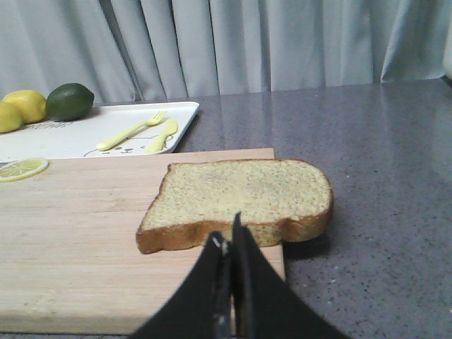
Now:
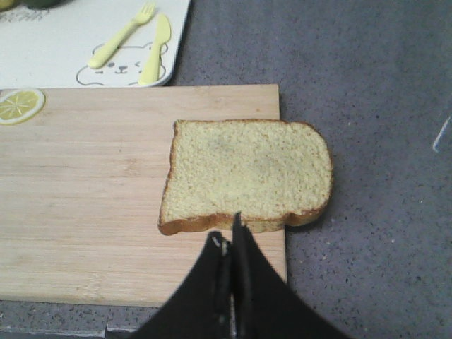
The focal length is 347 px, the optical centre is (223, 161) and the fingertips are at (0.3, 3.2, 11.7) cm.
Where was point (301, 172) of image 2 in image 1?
[297, 190]
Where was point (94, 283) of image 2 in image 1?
[47, 298]
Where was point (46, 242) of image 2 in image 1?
[6, 264]
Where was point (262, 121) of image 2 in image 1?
[256, 160]
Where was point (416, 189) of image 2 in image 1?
[430, 221]
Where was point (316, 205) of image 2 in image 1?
[314, 213]
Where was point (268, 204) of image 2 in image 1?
[261, 212]
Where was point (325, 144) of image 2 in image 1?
[321, 172]
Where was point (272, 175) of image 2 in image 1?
[266, 192]
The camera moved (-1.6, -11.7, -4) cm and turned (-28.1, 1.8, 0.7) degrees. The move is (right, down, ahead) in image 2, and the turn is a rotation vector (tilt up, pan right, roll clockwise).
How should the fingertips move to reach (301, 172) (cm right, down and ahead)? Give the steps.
Match in image 1: (297, 190)
Lens distortion: small
Corrected for the turn = (297, 190) rotated by (28.1, -1.8, -0.7) degrees = (291, 11)
Parallax in y = 11 − 172 = -161 px
Pixels from centre = 11 − 161 = -150 px
Depth = (focal length × move down − pixels from centre × move ahead) ÷ parallax = (347 × (-11.7) − (-150) × (-4)) ÷ (-161) = (-4059.9 − 600) ÷ (-161) = -4659.9 ÷ (-161) = 28.9 cm
Right of the camera = (x − centre x) × depth ÷ focal length = (301 − 223) × 28.9 ÷ 347 = 6.5 cm
Down from the camera = (y − centre y) × depth ÷ focal length = (172 − 161) × 28.9 ÷ 347 = 0.9 cm
From the fingertips = (right, down, depth) − fingertips = (6.5, 0.9, 28.9) − (0.3, 3.2, 11.7) = (6.2, -2.3, 17.2) cm
Between the fingers? no
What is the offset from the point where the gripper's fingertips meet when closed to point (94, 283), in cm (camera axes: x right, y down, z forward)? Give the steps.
Match in image 1: (47, 298)
Lens distortion: small
Corrected for the turn = (47, 298) rotated by (28.1, -1.8, -0.7) degrees = (46, 124)
Parallax in y = 124 − 283 = -159 px
Pixels from centre = 124 − 161 = -37 px
Depth = (focal length × move down − pixels from centre × move ahead) ÷ parallax = (347 × (-11.7) − (-37) × (-4)) ÷ (-159) = (-4059.9 − 148) ÷ (-159) = -4207.9 ÷ (-159) = 26.5 cm
Right of the camera = (x − centre x) × depth ÷ focal length = (94 − 223) × 26.5 ÷ 347 = -9.9 cm
Down from the camera = (y − centre y) × depth ÷ focal length = (283 − 161) × 26.5 ÷ 347 = 9.3 cm
From the fingertips = (right, down, depth) − fingertips = (-9.9, 9.3, 26.5) − (0.3, 3.2, 11.7) = (-10.2, 6.1, 14.8) cm
Between the fingers? no
